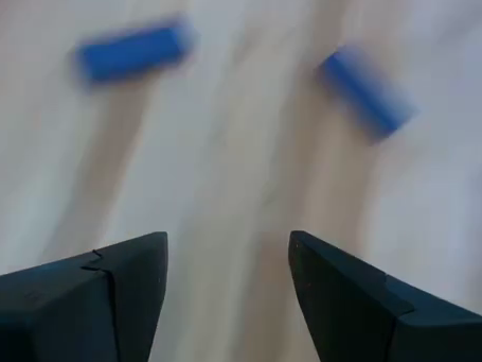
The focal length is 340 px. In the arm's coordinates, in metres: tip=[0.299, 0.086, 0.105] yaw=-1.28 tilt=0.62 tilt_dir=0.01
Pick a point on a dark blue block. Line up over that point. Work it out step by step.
Dark blue block: at (114, 57)
Where the gripper would land: (180, 261)
Error right in the image ≈ -0.046 m
Error up in the image ≈ 0.128 m
Image right, in the arm's axes = (cos(yaw), sin(yaw)) = (cos(-1.28), sin(-1.28)) = (0.287, -0.958)
Image up, in the arm's axes = (-sin(yaw), cos(yaw)) = (0.958, 0.287)
Move = error right · image right + error up · image up = -0.046 · (0.287, -0.958) + 0.128 · (0.958, 0.287) = (0.109, 0.081) m
New position = tip + move = (0.299, 0.086) + (0.109, 0.081) = (0.408, 0.167) m
Length of the move = √(0.109² + 0.081²) = 0.136 m
Lined up before moving (within 0.02 m)? 0.136 ≥ 0.02, so no
